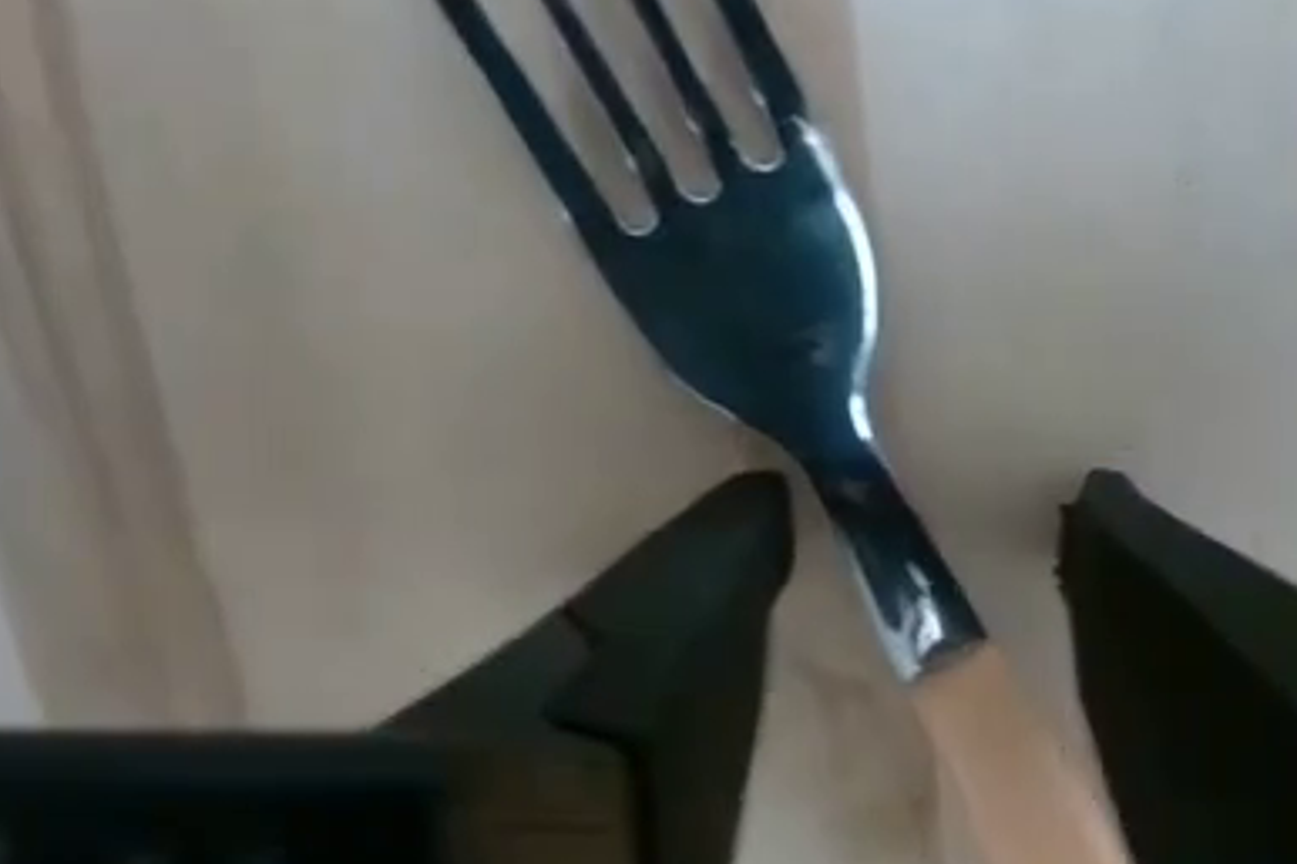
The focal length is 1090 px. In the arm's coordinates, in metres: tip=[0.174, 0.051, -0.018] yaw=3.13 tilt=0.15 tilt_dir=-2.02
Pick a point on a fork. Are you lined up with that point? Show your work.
Fork: at (740, 280)
Spot straight below the gripper: (905, 518)
Error right in the picture ≈ -0.016 m
Error up in the picture ≈ 0.026 m
Picture right, in the arm's axes = (cos(yaw), sin(yaw)) = (cos(3.13), sin(3.13)) = (-1.000, 0.012)
Picture up, in the arm's axes = (-sin(yaw), cos(yaw)) = (-0.012, -1.000)
Move = error right × picture right + error up × picture up = -0.016 × (-1.000, 0.012) + 0.026 × (-0.012, -1.000) = (0.016, -0.026) m
Target = tip + move = (0.174, 0.051) + (0.016, -0.026) = (0.190, 0.025) m
Distance to move = √(0.016² + (-0.026)²) = 0.031 m
Lined up (within 0.02 m)? 0.031 ≥ 0.02, so no
